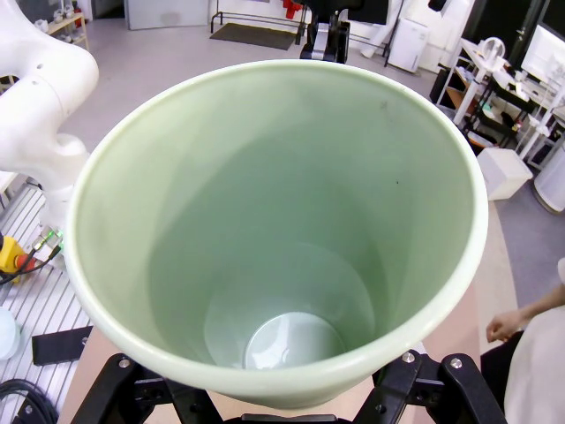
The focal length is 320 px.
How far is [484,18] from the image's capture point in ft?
8.371

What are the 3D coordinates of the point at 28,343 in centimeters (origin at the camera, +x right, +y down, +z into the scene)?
(-51.1, 24.5, 45.1)

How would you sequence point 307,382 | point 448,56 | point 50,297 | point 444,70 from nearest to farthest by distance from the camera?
point 307,382, point 50,297, point 444,70, point 448,56

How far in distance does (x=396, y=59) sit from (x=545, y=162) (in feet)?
6.307

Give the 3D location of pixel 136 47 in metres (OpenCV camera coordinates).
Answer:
(-1.591, -1.820, 2.791)

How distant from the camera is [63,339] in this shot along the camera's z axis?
46.8 cm

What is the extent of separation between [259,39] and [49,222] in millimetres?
3279

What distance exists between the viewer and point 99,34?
9.979 ft

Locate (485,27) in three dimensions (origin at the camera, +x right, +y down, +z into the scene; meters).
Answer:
(2.213, -2.137, 2.627)

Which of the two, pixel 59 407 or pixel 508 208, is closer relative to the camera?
pixel 59 407

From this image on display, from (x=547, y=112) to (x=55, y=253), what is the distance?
297.8 centimetres

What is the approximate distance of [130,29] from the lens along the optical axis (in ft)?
10.266

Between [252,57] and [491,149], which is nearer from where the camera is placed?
[491,149]

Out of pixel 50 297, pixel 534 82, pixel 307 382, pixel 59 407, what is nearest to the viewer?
pixel 307 382

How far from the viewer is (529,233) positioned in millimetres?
1847

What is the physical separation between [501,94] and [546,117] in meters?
0.523

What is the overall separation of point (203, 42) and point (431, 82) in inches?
99.29

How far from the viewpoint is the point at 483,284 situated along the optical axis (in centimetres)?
153.7

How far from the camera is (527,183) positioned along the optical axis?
7.366 feet

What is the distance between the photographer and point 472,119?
7.342 feet

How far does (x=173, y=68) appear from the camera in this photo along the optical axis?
2509 mm

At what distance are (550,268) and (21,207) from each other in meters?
2.758

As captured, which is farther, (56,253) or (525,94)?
(525,94)
